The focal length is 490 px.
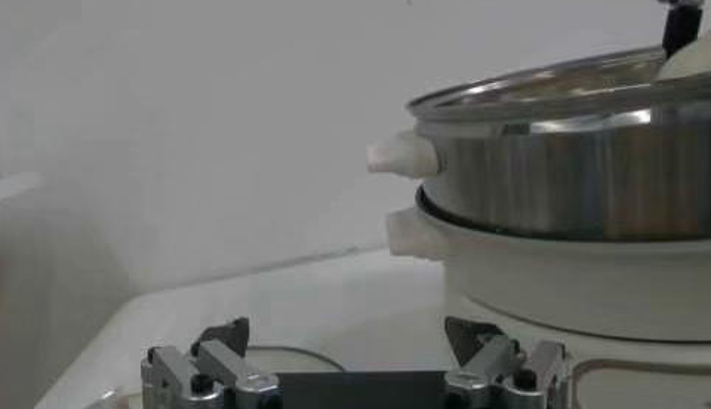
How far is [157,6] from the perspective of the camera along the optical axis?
619 mm

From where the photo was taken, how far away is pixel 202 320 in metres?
0.574

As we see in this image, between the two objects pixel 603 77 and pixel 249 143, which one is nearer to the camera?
pixel 603 77

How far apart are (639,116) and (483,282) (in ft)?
0.435

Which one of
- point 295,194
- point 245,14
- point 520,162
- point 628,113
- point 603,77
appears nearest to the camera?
point 628,113

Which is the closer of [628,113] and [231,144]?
[628,113]

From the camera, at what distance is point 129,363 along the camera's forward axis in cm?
50.3

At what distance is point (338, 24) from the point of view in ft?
2.105

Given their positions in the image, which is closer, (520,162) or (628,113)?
(628,113)

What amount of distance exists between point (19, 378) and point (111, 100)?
18.62 inches

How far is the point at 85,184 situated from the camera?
0.665m

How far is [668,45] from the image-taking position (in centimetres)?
40.5

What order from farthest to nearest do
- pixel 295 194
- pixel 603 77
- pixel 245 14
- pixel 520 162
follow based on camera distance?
pixel 295 194, pixel 245 14, pixel 603 77, pixel 520 162

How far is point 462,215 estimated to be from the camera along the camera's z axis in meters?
0.311

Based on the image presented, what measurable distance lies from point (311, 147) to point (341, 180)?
62 mm

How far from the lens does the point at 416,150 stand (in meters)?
0.322

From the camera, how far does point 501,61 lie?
2.195 feet

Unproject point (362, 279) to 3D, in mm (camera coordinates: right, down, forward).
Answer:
(7, 95, 620)

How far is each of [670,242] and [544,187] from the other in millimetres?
59

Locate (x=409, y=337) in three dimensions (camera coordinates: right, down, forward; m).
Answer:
(0.051, 0.128, 0.471)

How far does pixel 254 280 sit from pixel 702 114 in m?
0.566

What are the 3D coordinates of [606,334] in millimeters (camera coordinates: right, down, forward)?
(132, 68, 264)

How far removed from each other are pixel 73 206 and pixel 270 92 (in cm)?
32.9
